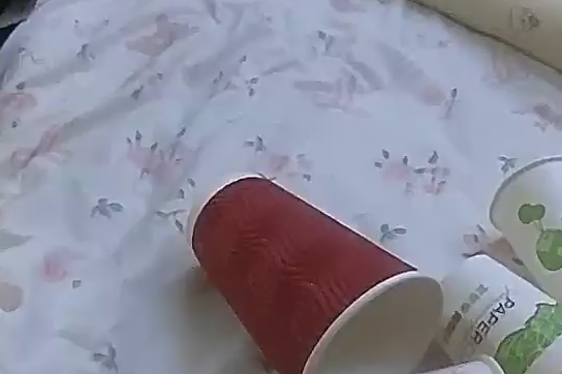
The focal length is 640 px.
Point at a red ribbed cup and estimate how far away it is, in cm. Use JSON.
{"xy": [333, 310], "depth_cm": 26.1}
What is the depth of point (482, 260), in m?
0.321
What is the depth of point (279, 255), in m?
0.291
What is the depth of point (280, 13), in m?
0.588
